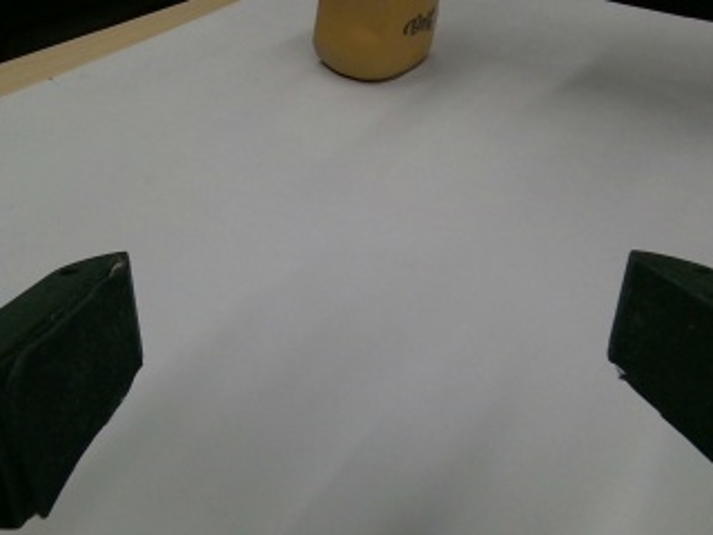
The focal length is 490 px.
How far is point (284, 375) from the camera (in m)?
0.168
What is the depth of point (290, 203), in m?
0.231
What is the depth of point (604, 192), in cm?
24.2
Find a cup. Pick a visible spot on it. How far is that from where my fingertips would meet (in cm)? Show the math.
Where the fingertips would meet: at (383, 276), depth ~ 11.2 cm
Cup: at (375, 39), depth ~ 29.2 cm
Ahead = object depth - fingertip depth = 29.2 - 11.2 = 18.0 cm
Right of the fingertips ~ 1.1 cm
Down from the fingertips ~ -14.0 cm
Total distance = sqrt(ahead**2 + right**2 + down**2) = sqrt(18.0**2 + 1.1**2 + (-14.0)**2) = 22.8 cm
